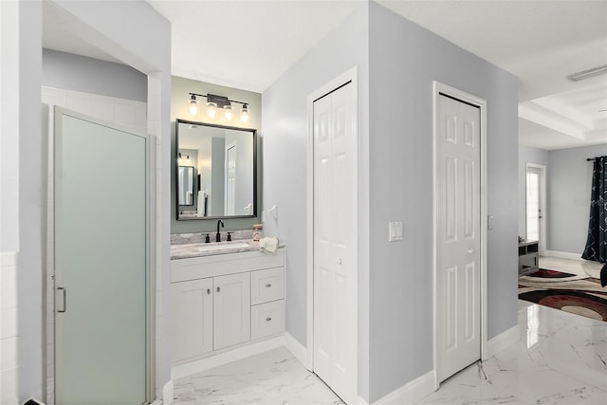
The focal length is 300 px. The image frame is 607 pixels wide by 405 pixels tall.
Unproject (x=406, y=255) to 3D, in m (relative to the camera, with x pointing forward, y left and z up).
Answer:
(1.97, -0.67, -0.35)

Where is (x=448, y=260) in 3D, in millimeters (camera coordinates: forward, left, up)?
(2197, -1054, -422)

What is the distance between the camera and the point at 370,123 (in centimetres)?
179

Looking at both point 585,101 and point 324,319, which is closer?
point 324,319

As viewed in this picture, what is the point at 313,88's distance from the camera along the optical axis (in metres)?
2.36

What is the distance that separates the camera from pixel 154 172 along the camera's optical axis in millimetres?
2006

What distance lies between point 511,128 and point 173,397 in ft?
11.6

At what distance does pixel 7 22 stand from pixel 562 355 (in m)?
4.13

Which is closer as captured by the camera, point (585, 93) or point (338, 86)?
point (338, 86)

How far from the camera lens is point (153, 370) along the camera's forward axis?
6.48 ft

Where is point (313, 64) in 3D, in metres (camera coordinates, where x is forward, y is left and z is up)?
(2.36, -0.08, 1.08)

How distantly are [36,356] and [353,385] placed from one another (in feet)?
5.38

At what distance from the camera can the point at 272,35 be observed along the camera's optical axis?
2.20 m

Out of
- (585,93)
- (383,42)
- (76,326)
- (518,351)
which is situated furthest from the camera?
(585,93)

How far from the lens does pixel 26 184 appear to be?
1.17 meters

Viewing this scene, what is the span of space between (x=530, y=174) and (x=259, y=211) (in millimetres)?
6418

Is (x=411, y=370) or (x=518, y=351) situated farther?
(x=518, y=351)

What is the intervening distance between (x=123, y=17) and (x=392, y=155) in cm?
175

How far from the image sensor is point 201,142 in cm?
301

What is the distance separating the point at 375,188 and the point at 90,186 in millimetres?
1567

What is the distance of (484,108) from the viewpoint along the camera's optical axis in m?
2.47

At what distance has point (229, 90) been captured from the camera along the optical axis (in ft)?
10.4

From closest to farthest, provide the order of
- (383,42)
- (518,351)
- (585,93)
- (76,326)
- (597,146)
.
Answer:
(76,326) < (383,42) < (518,351) < (585,93) < (597,146)
